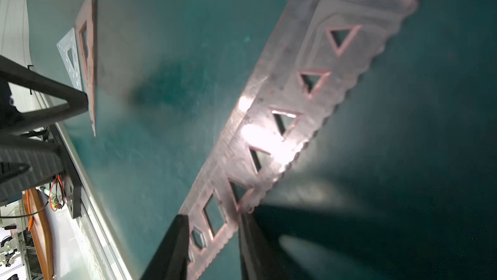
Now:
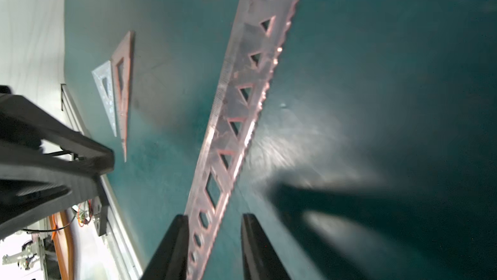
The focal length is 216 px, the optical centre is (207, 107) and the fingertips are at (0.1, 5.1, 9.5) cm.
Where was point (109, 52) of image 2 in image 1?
[72, 18]
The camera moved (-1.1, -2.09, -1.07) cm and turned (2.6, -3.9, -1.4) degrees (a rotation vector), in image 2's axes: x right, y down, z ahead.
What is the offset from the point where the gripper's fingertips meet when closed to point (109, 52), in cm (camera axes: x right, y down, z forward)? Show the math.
Same point in image 1: (72, 18)
Lens distortion: small, but non-square pixels can throw off triangulation
Estimated depth ≈ 27.5 cm
Right of the camera ≈ -12.6 cm
Down from the camera ≈ -6.6 cm
Offset = (right, down, depth) - fingertips = (-12.6, -6.6, 27.5) - (0.1, 5.1, 9.5) = (-12.7, -11.7, 18.0) cm
Between the fingers? no
